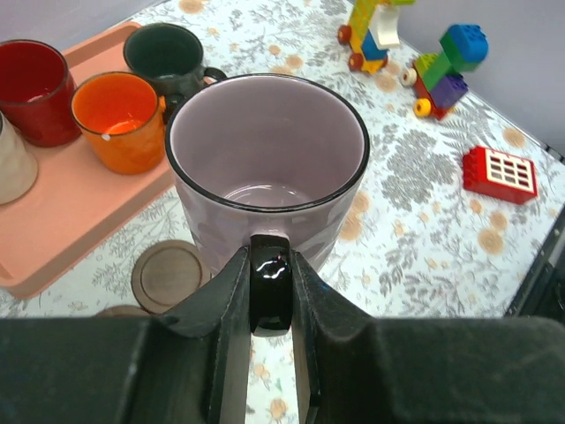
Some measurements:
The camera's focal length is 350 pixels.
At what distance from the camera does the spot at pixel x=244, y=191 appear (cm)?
approximately 21.4cm
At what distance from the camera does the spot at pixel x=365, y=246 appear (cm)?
approximately 46.2cm
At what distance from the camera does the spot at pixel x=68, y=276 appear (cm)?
approximately 38.6cm
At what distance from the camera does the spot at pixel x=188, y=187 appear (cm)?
approximately 13.3cm
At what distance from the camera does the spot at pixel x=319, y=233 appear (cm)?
approximately 14.4cm
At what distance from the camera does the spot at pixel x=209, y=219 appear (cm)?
approximately 13.9cm
